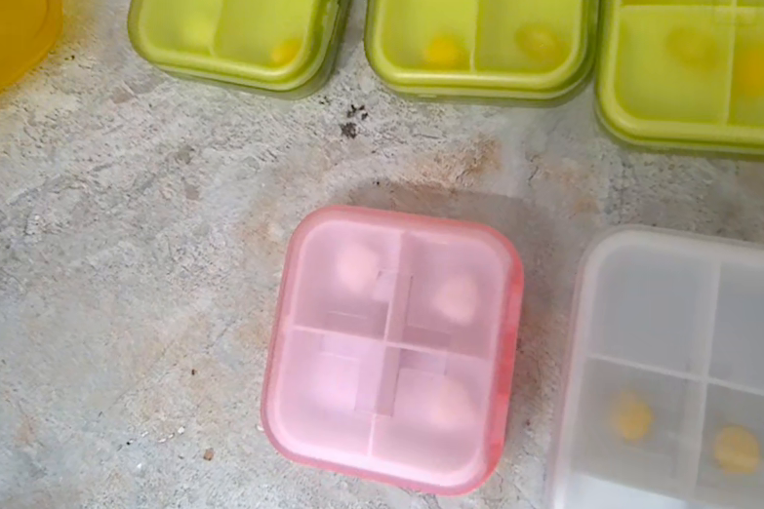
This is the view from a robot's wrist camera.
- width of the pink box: 7 centimetres
